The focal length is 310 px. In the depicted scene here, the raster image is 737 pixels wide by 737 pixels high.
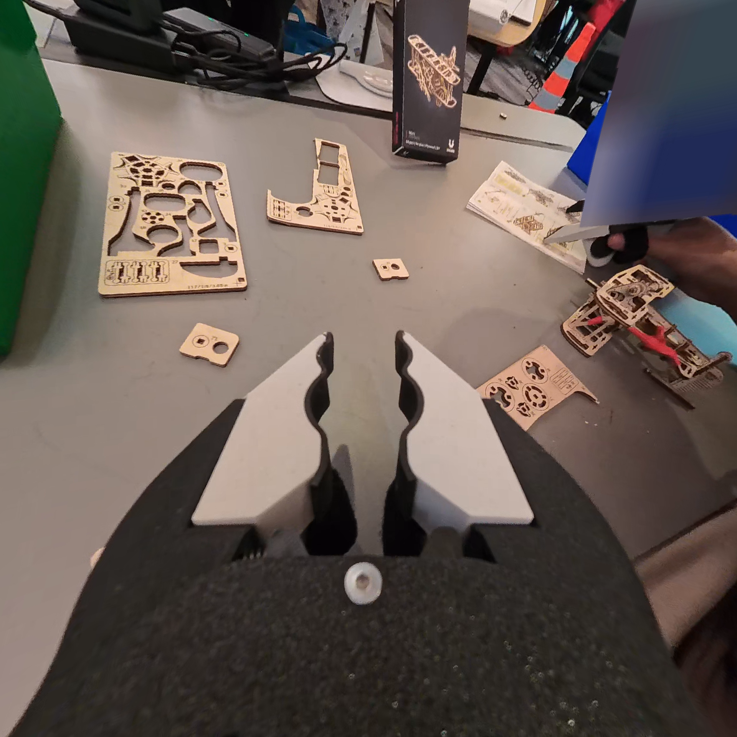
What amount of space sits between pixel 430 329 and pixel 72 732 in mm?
255

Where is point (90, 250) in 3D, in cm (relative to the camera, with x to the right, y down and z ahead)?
(-19.6, -8.3, 21.7)

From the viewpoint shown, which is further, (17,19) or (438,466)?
(17,19)

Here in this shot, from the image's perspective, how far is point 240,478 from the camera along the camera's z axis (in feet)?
0.232

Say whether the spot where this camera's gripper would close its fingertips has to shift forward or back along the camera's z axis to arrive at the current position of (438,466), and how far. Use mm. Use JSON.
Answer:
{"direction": "back", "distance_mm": 79}

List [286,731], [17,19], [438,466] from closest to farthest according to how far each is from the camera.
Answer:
[286,731] < [438,466] < [17,19]

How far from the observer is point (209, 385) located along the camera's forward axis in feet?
0.626

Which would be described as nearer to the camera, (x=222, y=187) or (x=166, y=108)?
(x=222, y=187)

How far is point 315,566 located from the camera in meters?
0.052

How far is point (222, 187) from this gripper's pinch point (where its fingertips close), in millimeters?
238

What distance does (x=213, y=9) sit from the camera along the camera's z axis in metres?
1.099

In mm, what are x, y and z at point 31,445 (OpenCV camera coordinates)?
(-166, 38, 153)

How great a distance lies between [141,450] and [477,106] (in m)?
0.775

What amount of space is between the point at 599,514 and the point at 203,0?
68.62 inches

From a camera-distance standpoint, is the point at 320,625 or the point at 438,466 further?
the point at 438,466

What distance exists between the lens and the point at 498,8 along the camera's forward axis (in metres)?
0.388

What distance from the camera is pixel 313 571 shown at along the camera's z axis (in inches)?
2.01

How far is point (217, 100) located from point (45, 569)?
46.6 centimetres

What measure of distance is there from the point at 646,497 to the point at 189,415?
32.3 centimetres

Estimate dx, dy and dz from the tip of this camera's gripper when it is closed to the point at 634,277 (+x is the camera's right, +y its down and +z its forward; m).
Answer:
(0.264, -0.076, 0.154)

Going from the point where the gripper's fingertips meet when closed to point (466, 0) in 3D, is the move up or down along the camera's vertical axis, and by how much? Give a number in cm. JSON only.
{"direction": "up", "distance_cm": 41.7}

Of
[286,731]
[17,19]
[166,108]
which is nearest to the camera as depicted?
[286,731]

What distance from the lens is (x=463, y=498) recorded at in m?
0.067

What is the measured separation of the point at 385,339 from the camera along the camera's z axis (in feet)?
0.804

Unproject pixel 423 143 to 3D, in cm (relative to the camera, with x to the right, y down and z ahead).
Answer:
(6.9, -28.1, 38.5)

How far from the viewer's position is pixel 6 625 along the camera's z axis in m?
0.121

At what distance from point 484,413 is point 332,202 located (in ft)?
0.977
